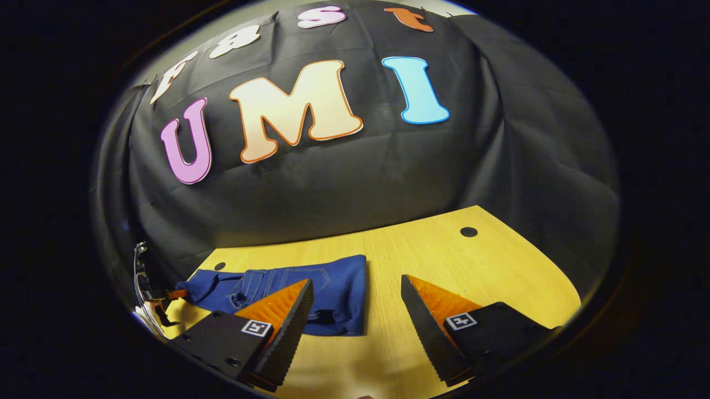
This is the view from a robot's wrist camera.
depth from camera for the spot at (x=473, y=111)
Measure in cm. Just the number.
44.2

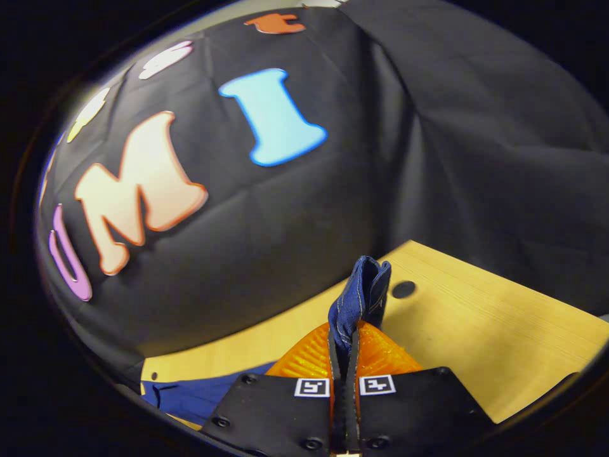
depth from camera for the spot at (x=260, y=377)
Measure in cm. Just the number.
6.1

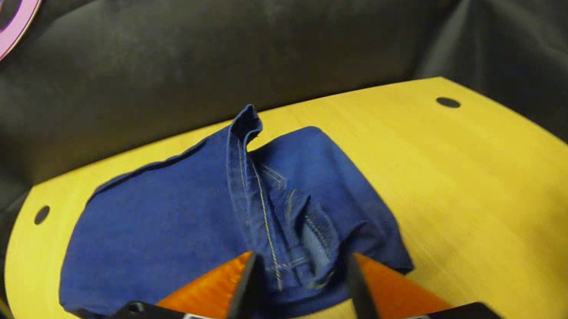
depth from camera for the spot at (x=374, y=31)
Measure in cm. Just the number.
36.4

